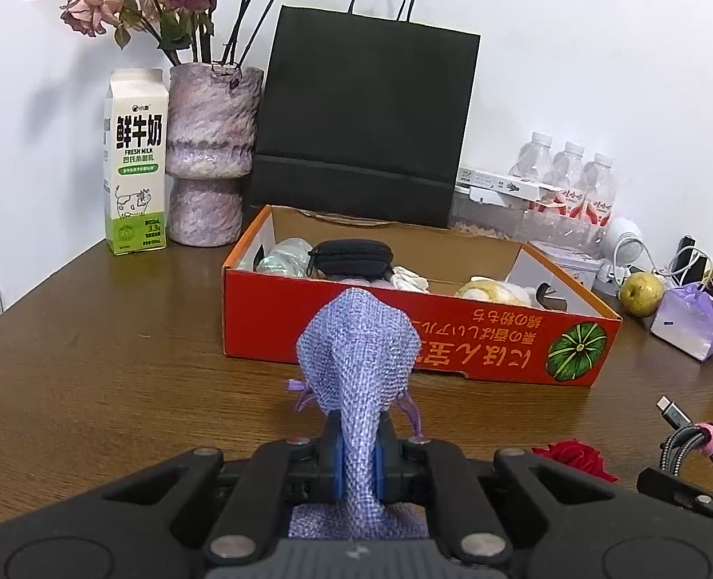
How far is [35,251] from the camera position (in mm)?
628

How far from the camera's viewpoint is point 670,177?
2.083 ft

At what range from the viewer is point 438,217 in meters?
0.536

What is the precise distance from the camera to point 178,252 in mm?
512

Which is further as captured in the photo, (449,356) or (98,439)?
(449,356)

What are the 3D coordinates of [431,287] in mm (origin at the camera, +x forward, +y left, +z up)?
(517, -91, 3)

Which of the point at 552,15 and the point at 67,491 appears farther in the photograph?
the point at 552,15

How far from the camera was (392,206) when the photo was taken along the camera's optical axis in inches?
20.90

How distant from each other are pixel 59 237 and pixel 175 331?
49.4 centimetres

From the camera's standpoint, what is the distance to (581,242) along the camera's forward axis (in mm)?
627

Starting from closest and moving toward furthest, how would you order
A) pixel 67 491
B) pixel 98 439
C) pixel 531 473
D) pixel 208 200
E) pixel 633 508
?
pixel 633 508 < pixel 531 473 < pixel 67 491 < pixel 98 439 < pixel 208 200

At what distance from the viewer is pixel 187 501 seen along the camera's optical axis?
0.067 m

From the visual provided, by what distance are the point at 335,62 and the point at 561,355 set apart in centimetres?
41.0

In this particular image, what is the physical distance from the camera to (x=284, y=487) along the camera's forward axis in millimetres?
78

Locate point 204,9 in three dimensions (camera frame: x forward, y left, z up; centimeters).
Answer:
(38.0, 16.9, 31.6)

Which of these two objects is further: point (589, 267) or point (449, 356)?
point (589, 267)

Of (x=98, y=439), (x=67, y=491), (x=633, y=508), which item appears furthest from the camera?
(x=98, y=439)

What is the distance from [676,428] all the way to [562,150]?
54.2 centimetres

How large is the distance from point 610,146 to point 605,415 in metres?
0.525

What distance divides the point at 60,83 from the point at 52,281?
0.400 meters

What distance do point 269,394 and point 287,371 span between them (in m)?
0.031

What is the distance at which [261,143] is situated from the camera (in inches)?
19.56

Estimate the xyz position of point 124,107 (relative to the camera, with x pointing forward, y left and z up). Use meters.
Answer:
(0.412, 0.269, 0.216)
